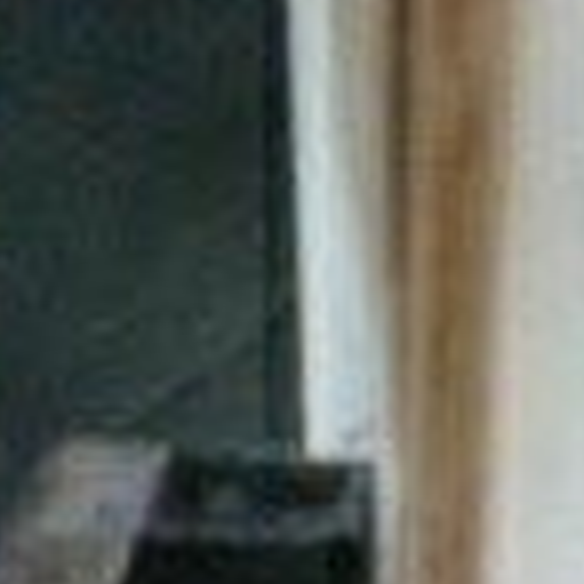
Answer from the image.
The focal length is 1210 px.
Now find how far pixel column 20, row 484 is from pixel column 180, row 172. Use meters.
0.182
Is pixel column 20, row 484 nearer the camera than pixel column 172, row 164 is?
No.
depth from camera for pixel column 180, row 172
Use meters.
0.483
Pixel column 44, row 76 is how far from the camera in meters?
0.475
Is pixel column 212, row 108 out past 0.2 m from the camera?
Yes.
Does pixel column 260, row 100 sit beyond the 0.25 m mark from the camera?
Yes.
